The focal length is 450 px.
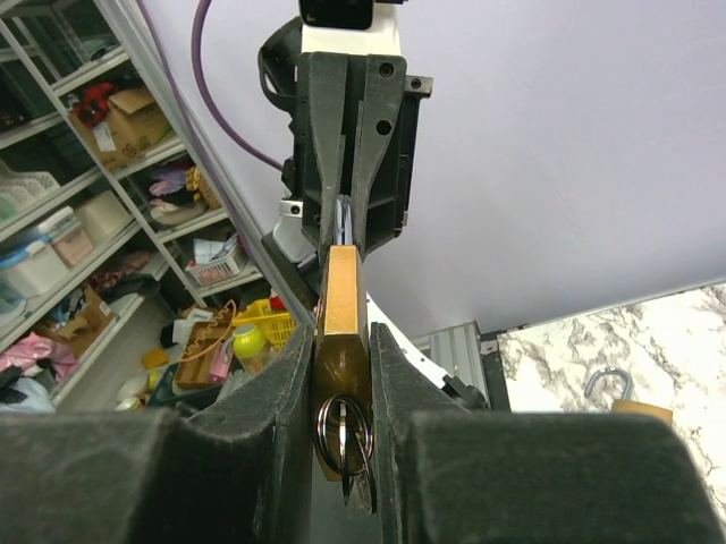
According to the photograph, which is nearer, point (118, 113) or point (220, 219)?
point (118, 113)

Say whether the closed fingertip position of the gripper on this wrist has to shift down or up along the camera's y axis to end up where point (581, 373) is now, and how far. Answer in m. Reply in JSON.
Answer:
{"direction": "down", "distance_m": 0.132}

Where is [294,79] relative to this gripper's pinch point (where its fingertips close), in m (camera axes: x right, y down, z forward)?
(-0.045, -0.158, 0.167)

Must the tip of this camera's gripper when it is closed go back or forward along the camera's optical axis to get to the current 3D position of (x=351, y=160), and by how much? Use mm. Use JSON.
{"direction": "forward", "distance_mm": 80}

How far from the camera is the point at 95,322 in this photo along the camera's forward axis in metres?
2.038

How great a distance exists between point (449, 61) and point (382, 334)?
0.596 metres

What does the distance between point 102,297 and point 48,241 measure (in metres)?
0.499

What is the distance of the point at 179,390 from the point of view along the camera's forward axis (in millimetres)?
2117

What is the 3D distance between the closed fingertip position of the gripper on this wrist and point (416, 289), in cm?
69.9

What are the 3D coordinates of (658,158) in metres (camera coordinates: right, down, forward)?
(0.439, -0.175, 0.661)

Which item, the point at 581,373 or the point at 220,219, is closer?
the point at 581,373

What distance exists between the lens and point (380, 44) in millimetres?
251

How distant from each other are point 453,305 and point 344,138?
0.661 meters

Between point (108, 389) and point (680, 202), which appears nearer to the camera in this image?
point (680, 202)

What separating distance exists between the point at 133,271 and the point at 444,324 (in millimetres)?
2246

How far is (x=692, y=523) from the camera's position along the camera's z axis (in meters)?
0.029

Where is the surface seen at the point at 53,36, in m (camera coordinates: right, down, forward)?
(-1.530, -1.166, 2.159)

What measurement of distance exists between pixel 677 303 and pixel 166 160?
2170 millimetres

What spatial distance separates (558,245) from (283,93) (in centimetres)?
58.9

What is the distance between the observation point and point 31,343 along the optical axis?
1710mm

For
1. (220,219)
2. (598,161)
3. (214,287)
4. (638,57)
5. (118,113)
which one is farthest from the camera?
(214,287)

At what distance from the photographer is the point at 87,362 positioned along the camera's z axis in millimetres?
1914

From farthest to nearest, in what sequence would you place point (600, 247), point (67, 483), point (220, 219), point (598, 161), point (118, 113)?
point (220, 219) > point (118, 113) > point (600, 247) > point (598, 161) > point (67, 483)

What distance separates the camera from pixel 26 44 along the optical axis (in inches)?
79.67

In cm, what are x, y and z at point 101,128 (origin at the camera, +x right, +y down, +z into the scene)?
(-118.8, -65.6, 197.9)

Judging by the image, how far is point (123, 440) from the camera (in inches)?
1.30

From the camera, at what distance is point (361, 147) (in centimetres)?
22.4
